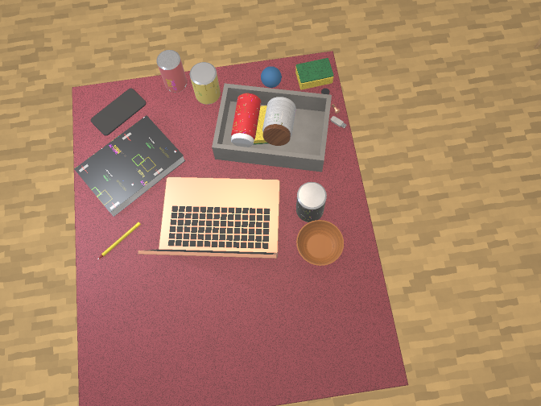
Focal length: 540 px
* **distance the ball at <270, 76> to the pen at <119, 240>:** 2.0 ft
* **extra depth of the point at <363, 46> over the laptop at <220, 217>:** 3.0 ft
* **range to the ball at <270, 76>:** 5.0 ft
* **measured depth of the pen at <119, 240>:** 4.7 ft
* **the point at <39, 34> depth value:** 7.9 ft
* **camera range to the can at <311, 201>:** 4.4 ft
* **distant one of the point at <332, 122>, the point at <447, 105>:** The point at <447, 105>
